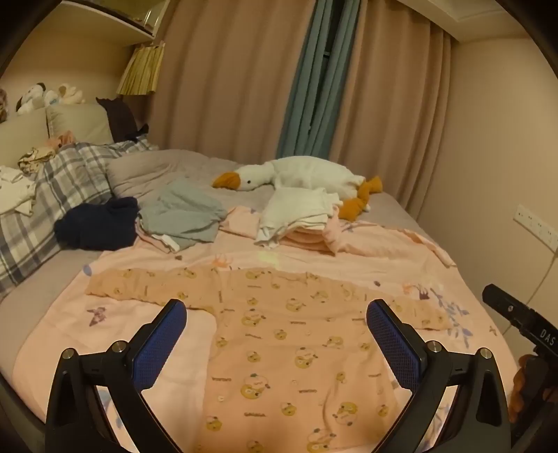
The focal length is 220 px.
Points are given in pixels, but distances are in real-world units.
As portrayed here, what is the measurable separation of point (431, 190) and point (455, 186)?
267 millimetres

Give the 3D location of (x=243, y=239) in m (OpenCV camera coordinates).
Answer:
(-0.117, 0.004, 0.705)

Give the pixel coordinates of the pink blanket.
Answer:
(174, 348)

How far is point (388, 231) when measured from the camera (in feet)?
2.705

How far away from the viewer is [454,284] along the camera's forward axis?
2.186 feet

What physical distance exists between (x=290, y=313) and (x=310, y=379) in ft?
0.561

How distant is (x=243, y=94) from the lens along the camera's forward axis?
1.191 meters

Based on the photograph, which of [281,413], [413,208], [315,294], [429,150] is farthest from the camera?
[413,208]

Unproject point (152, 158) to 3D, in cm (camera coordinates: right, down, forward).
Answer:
(-59.6, -37.9, 83.1)

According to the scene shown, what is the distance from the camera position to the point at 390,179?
56.46 inches

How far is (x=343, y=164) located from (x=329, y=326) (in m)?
1.257

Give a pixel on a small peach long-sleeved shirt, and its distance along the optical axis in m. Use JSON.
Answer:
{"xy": [279, 348], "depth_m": 0.369}

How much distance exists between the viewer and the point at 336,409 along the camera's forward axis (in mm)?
262

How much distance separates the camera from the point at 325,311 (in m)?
0.485

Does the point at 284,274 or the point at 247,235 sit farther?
the point at 247,235

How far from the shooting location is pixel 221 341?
1.181ft

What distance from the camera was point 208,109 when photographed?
1233 millimetres

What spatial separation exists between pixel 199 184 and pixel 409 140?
1.477 meters

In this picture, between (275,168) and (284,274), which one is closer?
(284,274)
